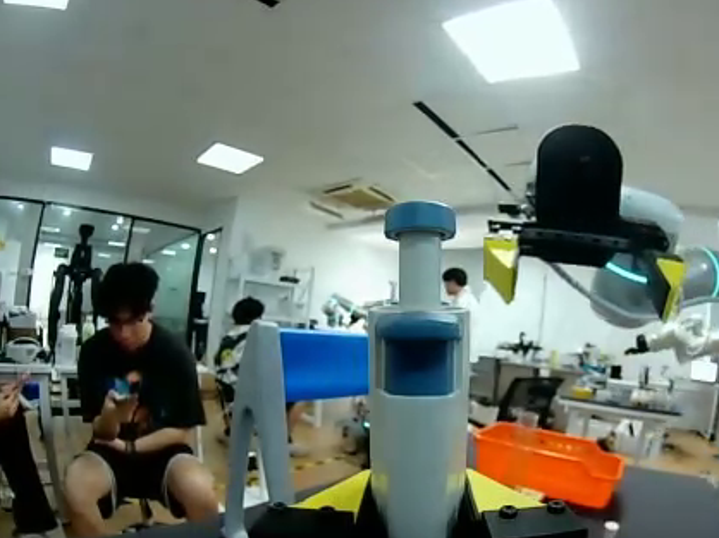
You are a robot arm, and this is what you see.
I'd like to know which is nearer the camera: the spot at pixel (506, 124) or the spot at pixel (164, 489). spot at pixel (164, 489)
Find the real distance, not the image one, between the spot at pixel (150, 287) and the spot at pixel (157, 117). Measure in feet. No need to be exact. Just the number. 9
what is distance between the spot at pixel (506, 124) and the spot at pixel (303, 483)
Measure in feet. No need to be exact. Just the number. 10
